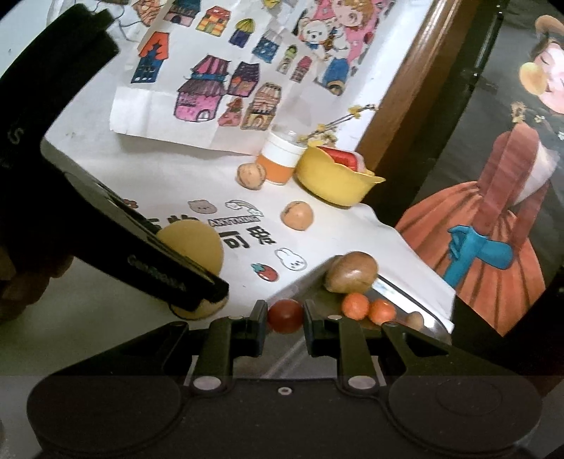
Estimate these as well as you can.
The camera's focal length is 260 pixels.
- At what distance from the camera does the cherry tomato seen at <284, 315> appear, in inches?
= 5.4
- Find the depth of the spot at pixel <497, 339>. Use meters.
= 0.675
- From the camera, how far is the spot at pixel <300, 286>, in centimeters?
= 27.0
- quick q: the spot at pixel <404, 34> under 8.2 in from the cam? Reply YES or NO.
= NO
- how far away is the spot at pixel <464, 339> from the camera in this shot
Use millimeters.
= 757
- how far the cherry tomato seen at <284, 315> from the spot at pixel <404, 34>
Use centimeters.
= 80.5
